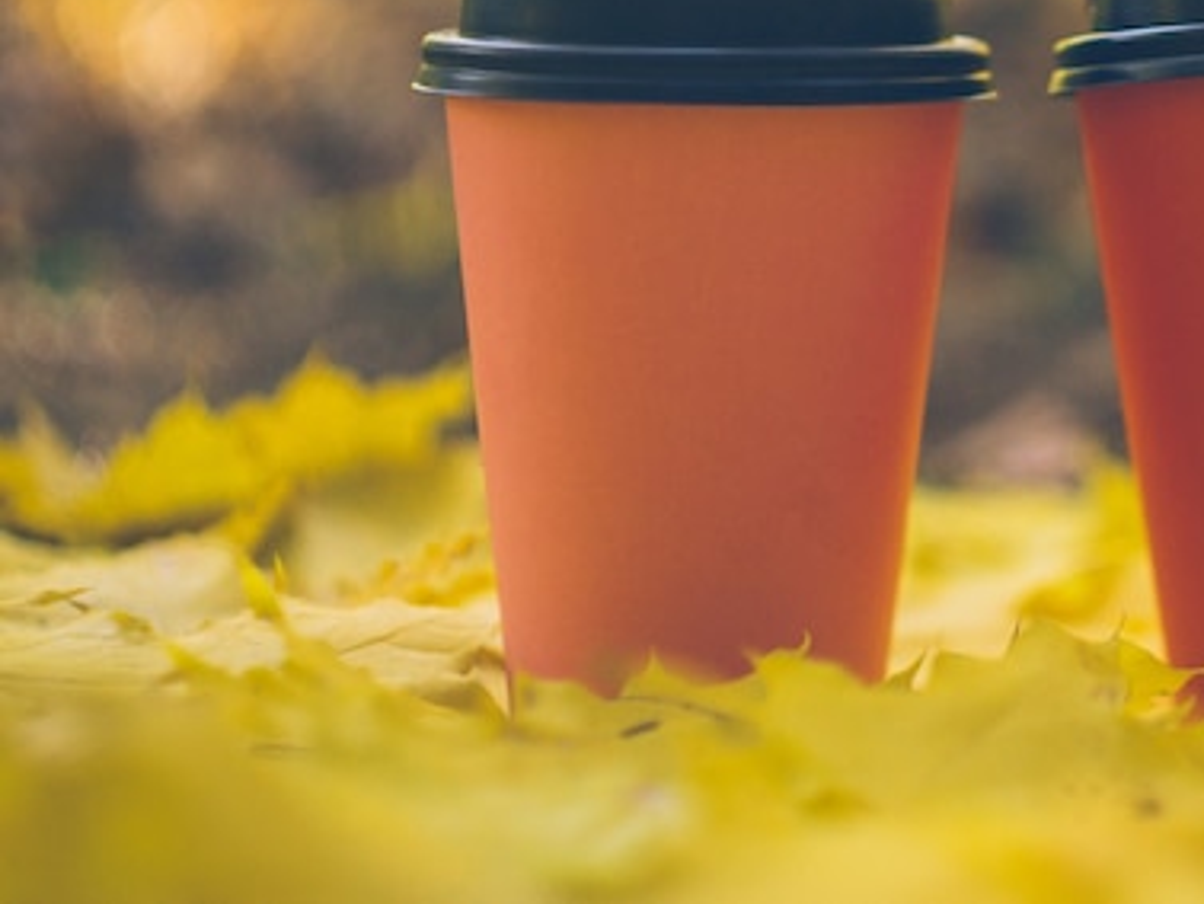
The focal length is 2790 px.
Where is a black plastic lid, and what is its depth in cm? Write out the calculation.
Position in the image: (704, 36)
Endpoints: (429, 36), (985, 49)
Span in the image = √((985 − 429)² + (49 − 36)²) = 556 px
Real span ≈ 8.7 cm
Depth = focal length × real span / span in the image = 2790 × 8.7 / 556 = 43.7 cm
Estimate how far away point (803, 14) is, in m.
0.43
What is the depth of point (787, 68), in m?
0.43
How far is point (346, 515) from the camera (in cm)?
55.7
